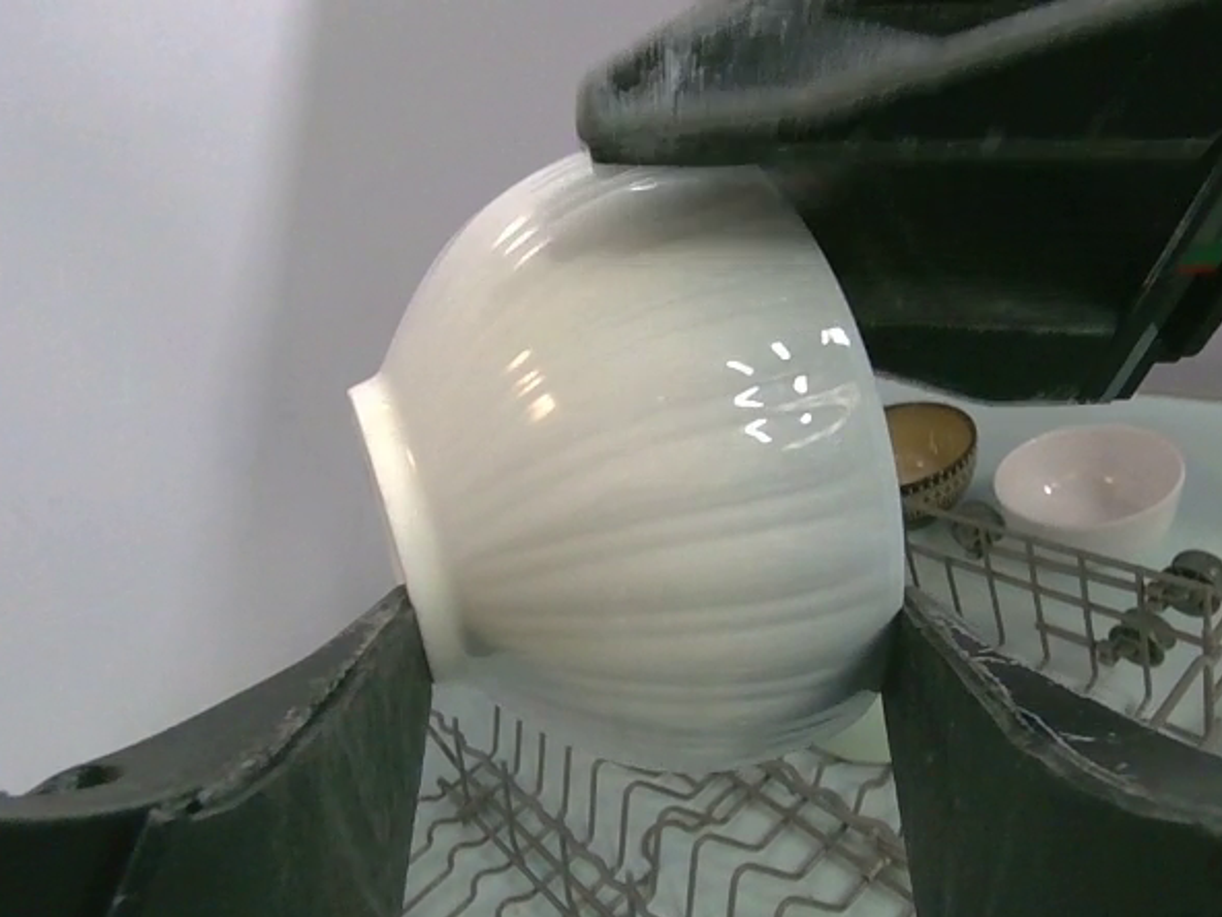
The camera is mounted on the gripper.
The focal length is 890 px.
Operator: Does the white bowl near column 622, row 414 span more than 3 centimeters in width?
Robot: yes
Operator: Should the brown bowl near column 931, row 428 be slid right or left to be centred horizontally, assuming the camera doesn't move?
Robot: left
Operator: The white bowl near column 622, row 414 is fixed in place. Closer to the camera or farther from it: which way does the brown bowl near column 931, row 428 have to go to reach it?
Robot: closer
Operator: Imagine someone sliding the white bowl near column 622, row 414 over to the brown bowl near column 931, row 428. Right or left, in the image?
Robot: right
